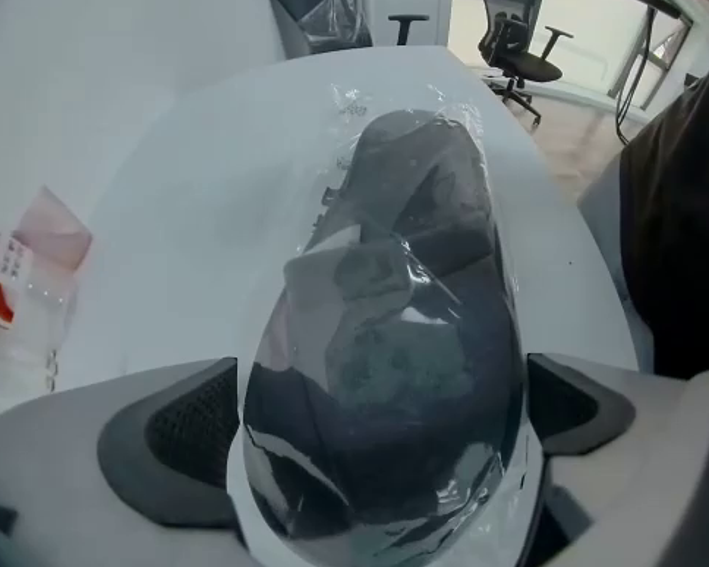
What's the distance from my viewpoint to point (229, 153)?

195 mm

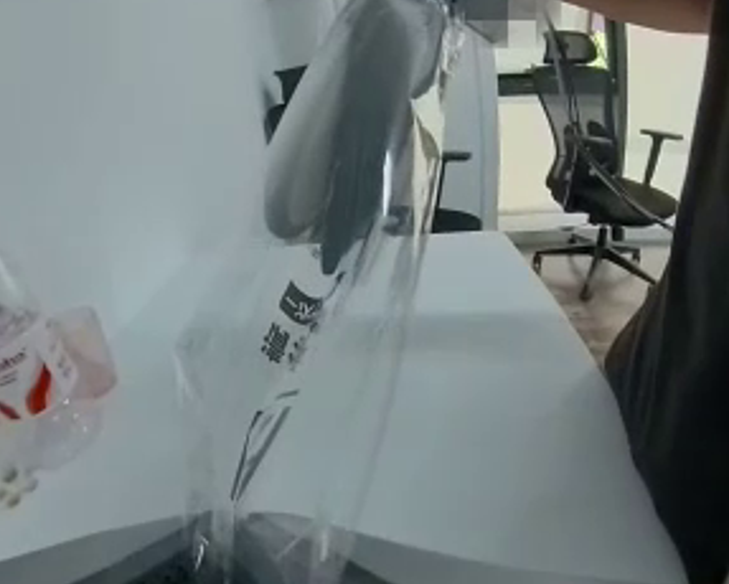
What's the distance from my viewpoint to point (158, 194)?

622 mm

